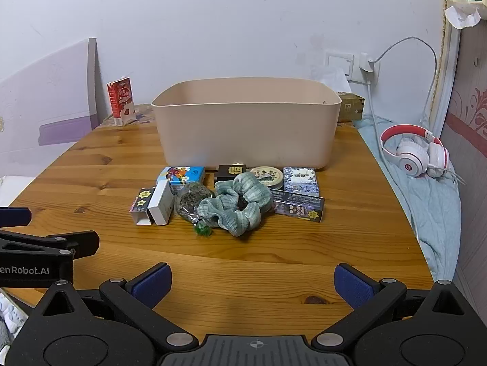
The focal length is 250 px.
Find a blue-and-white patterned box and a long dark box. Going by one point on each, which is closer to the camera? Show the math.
Blue-and-white patterned box: pixel (300, 180), depth ≈ 34.8 cm
Long dark box: pixel (298, 207), depth ≈ 30.8 cm
Depths: 30.8 < 34.8
Answer: long dark box
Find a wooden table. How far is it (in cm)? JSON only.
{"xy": [344, 246], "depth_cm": 28.1}
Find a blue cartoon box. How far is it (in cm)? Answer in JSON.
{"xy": [182, 175], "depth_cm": 35.8}
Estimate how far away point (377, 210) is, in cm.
33.4
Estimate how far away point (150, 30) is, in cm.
62.1
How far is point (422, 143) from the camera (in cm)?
59.0
